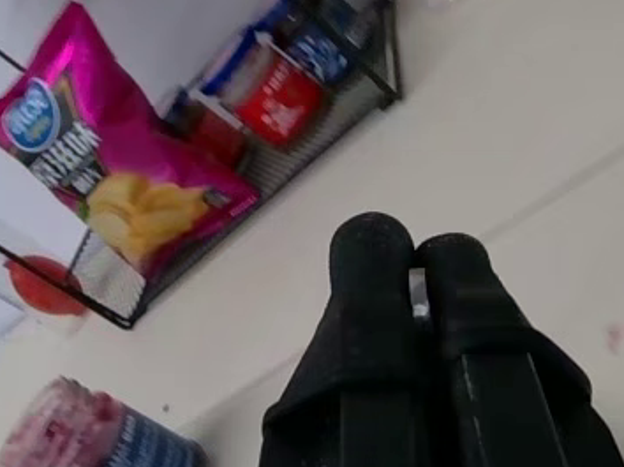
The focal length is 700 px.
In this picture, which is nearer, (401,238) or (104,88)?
(401,238)

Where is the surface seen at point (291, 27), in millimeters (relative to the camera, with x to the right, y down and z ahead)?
(-14, -146, 487)

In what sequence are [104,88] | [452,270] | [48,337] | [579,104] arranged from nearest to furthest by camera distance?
[452,270], [579,104], [104,88], [48,337]

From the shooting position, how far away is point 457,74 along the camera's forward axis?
389 millimetres

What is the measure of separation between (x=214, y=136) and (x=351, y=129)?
16.0 cm

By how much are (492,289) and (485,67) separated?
1.019 ft

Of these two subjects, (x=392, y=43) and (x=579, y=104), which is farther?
(x=392, y=43)

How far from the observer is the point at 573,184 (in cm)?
25.4

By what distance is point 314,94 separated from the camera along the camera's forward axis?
507 millimetres

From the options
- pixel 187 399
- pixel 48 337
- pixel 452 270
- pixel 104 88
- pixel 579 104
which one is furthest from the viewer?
pixel 48 337

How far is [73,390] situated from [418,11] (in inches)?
13.73

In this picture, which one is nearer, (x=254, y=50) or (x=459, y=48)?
(x=459, y=48)

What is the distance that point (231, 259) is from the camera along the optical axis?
0.486 m

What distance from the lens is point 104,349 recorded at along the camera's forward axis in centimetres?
59.2

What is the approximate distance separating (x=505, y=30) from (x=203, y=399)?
265 mm

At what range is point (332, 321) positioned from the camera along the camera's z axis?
0.077m

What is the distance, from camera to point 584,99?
282mm

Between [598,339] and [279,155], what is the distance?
1.200 feet

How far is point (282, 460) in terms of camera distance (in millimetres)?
66

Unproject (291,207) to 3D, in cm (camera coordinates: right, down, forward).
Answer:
(-1.3, -1.7, 46.0)

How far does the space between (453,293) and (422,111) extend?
1.075 ft

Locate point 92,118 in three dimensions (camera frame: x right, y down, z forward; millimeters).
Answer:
(-152, -79, 481)

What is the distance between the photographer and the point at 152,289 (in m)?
0.573
